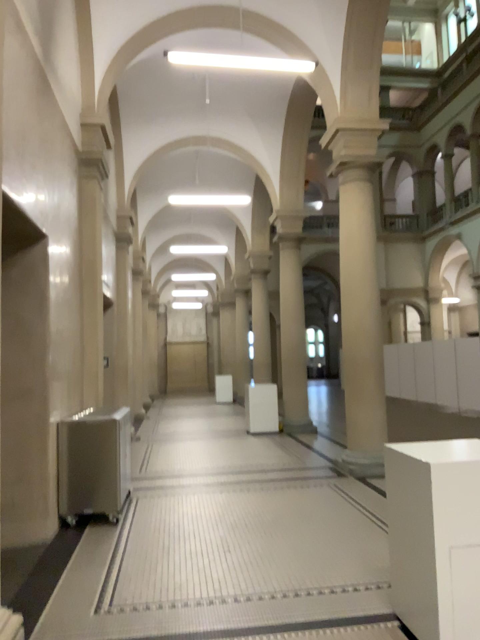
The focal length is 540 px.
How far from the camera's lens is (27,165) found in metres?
3.96

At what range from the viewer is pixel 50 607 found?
11.0ft

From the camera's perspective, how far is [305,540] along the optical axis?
14.5 feet

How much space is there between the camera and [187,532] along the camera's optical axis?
4719 millimetres

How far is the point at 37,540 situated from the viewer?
4.30m

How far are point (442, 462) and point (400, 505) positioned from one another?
0.40m

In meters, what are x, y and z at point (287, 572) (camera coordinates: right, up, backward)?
(0.33, -1.81, -3.81)

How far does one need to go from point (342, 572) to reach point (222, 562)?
35.3 inches

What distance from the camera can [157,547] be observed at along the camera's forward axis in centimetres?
439

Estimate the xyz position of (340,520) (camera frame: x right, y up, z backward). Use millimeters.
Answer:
(907, -1849, -4910)

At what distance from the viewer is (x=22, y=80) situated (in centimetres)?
334

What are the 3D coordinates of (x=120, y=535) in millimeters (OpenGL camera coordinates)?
(-1069, -1915, -4734)

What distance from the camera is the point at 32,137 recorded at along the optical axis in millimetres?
3906

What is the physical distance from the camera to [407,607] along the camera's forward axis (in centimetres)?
289
